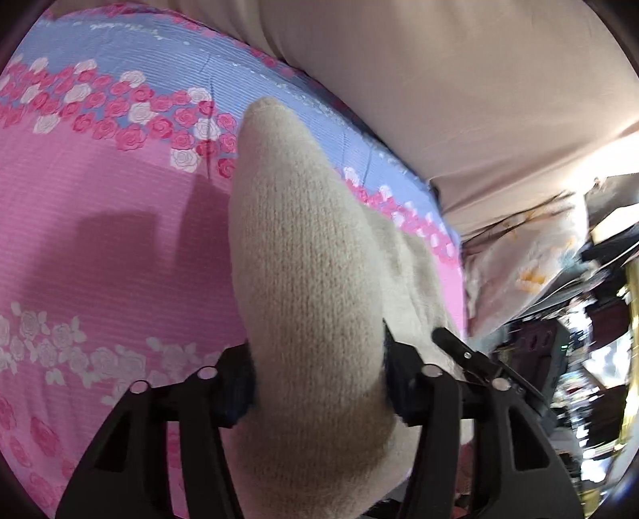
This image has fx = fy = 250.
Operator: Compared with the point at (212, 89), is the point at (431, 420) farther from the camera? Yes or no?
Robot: no
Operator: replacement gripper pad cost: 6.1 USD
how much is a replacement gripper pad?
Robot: A replacement gripper pad costs 6.1 USD.
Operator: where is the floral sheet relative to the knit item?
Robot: The floral sheet is underneath the knit item.
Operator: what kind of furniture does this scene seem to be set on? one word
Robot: Bed
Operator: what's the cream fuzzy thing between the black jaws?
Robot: It's a piece of knitted fabric, possibly a garment.
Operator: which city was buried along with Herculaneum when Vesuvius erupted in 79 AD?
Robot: Pompeii was buried in that eruption.
